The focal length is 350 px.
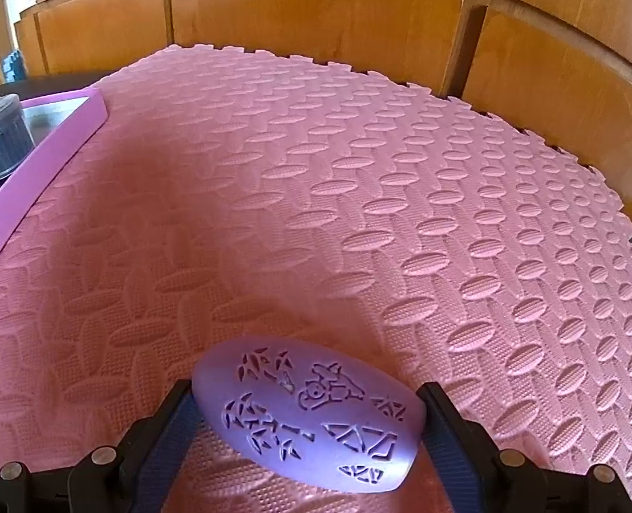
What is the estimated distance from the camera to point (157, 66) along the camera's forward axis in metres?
0.331

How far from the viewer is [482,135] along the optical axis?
0.927 feet

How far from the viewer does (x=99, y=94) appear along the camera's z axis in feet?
0.712

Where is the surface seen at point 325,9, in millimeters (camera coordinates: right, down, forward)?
(12, -276, 321)

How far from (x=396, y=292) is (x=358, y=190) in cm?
7.2

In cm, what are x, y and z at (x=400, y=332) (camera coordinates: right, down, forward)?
(3.6, 3.1, 14.3)

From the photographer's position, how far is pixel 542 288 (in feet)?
0.558

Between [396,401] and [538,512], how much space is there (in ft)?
0.175

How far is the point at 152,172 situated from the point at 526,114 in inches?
14.40

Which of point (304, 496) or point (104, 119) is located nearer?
point (304, 496)

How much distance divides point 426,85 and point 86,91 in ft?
1.090

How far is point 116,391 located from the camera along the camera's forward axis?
0.364ft

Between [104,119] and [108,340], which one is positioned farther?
[104,119]

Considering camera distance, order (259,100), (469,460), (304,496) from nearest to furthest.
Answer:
(469,460) < (304,496) < (259,100)

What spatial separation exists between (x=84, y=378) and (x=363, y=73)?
38.9 centimetres

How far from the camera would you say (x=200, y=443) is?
0.341 ft

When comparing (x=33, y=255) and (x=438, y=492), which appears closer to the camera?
(x=438, y=492)

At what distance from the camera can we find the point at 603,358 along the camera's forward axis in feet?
0.468

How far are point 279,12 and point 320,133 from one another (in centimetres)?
22.6

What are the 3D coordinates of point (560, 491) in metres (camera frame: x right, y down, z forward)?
(0.060, 0.054, 0.055)

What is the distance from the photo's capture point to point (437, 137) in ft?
0.859

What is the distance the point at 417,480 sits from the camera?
10.2cm

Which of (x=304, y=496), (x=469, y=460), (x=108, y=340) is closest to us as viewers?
(x=469, y=460)
